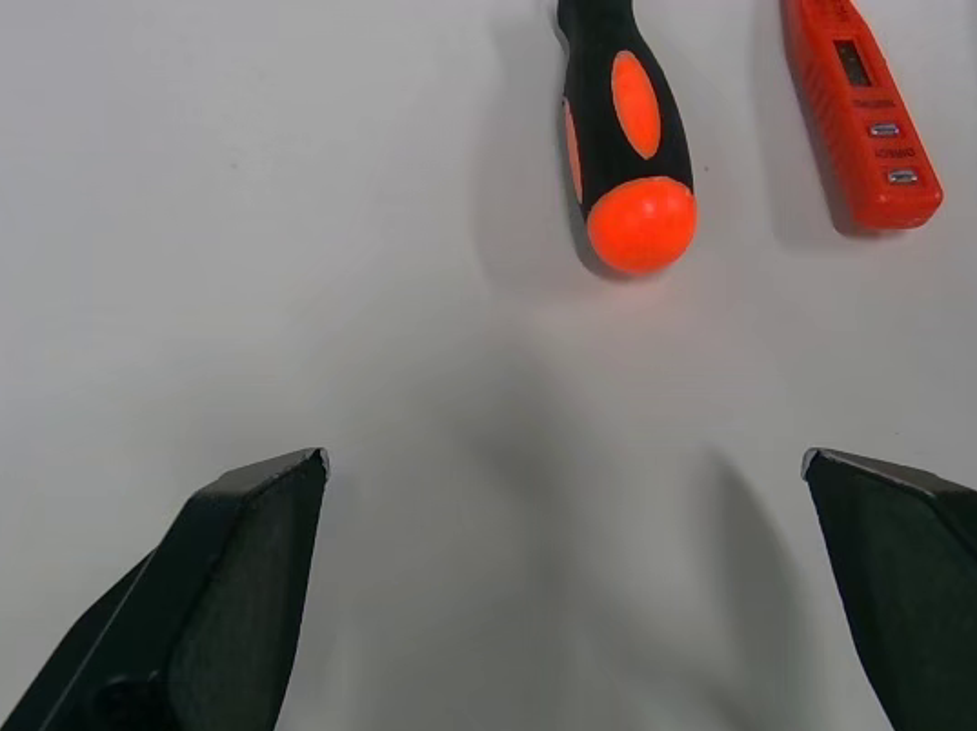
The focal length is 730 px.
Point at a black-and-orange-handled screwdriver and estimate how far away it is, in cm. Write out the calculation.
Pixel: (626, 135)
Opposite edges: (568, 142), (681, 123)
Apparent size = √((681 - 568)² + (142 - 123)²) = 115 px
Physical size ≈ 2.2 cm
Depth = focal length · physical size / apparent size = 730 · 2.2 / 115 = 14.0 cm
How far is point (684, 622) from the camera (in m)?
0.120
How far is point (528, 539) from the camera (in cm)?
12.5
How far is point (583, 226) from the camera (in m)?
0.149
